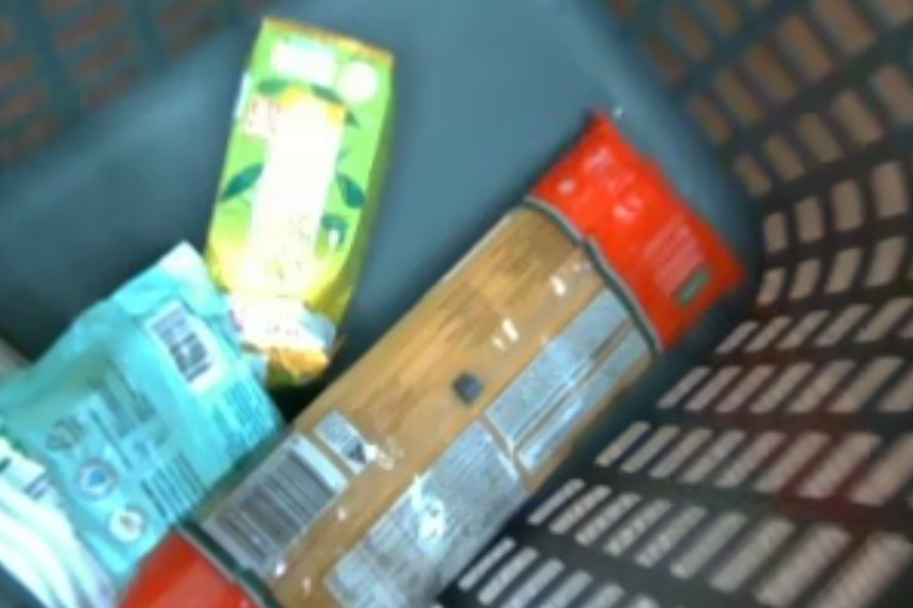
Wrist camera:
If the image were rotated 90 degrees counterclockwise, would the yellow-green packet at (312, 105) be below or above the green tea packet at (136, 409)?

above

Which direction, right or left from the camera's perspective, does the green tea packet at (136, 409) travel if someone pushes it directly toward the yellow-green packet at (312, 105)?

right

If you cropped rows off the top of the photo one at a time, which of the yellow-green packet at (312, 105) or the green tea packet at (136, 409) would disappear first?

the yellow-green packet

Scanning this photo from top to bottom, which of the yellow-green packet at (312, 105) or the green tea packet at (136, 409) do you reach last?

the green tea packet

